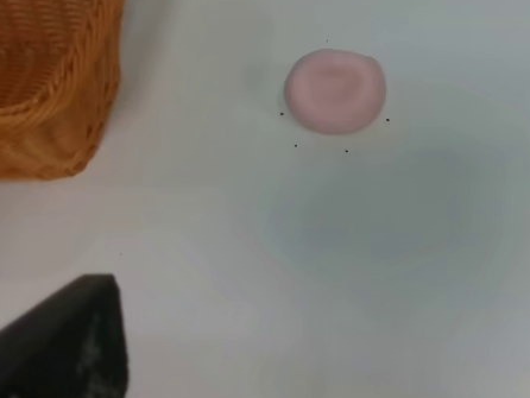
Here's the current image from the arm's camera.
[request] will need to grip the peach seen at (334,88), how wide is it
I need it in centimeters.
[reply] 7.0 cm
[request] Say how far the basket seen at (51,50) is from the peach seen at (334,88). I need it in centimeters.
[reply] 22.9 cm
